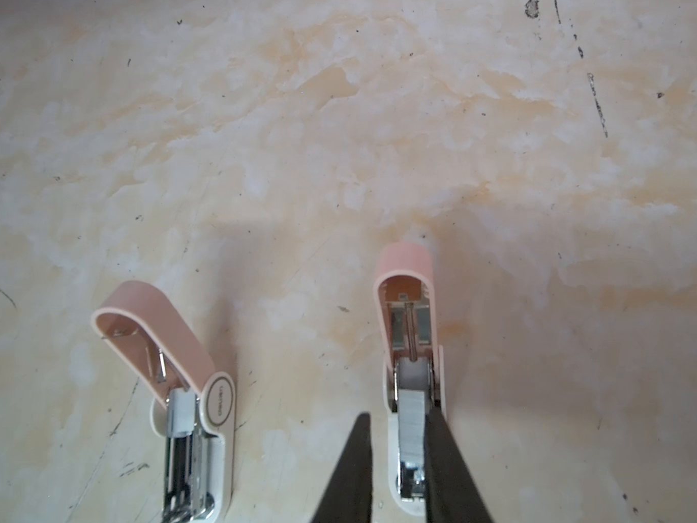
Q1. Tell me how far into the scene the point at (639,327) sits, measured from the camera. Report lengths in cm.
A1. 14.8

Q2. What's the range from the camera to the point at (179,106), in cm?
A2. 25.6

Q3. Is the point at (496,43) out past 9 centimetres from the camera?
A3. yes

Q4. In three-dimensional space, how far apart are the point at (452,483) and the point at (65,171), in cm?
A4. 31.1

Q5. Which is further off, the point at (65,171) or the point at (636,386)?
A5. point at (65,171)

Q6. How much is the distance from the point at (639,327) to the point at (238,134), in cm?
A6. 25.5

